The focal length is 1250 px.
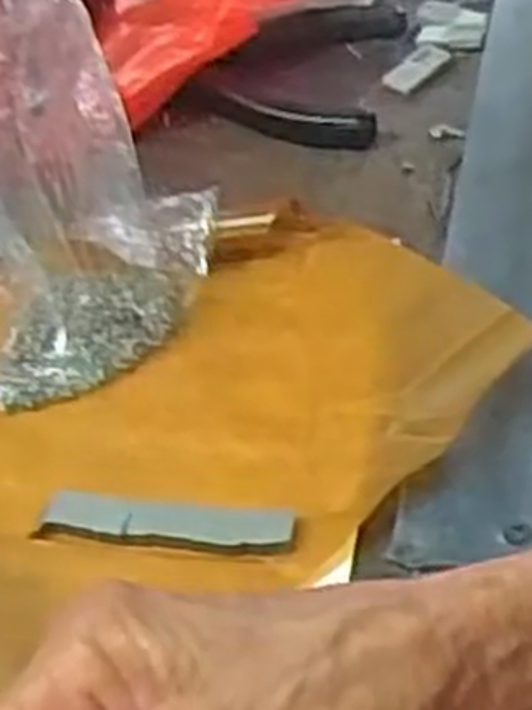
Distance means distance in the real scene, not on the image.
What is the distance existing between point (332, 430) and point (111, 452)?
0.220 ft

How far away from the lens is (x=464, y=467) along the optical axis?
351mm

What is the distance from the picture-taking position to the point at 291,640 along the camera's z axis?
0.231 meters

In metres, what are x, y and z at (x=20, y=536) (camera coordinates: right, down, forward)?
(-0.070, 0.052, 0.358)

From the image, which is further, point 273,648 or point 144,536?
point 144,536

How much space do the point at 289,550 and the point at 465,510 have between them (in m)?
0.050

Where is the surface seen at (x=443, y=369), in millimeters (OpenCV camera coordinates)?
(51, 4, 359)

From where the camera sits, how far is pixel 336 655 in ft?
0.747

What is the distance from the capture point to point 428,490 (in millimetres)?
346

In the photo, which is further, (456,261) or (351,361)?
(456,261)

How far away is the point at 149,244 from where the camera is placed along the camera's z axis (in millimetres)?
428

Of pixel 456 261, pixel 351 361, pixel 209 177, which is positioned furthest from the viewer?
pixel 209 177

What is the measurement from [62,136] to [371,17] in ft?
0.615

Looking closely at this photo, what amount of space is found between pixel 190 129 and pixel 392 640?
0.322 meters

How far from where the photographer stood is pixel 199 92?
1.714 feet

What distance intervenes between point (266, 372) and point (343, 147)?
0.434 ft

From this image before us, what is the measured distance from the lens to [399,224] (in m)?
0.455

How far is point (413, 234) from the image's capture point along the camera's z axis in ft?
1.474

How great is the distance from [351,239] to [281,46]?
157 millimetres

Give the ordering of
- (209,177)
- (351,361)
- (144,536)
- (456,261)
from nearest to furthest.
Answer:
(144,536)
(351,361)
(456,261)
(209,177)

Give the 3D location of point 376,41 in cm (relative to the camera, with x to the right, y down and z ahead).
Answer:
(4.8, -13.3, 54.7)

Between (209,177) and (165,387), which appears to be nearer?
(165,387)

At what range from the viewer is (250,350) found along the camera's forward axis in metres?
0.408
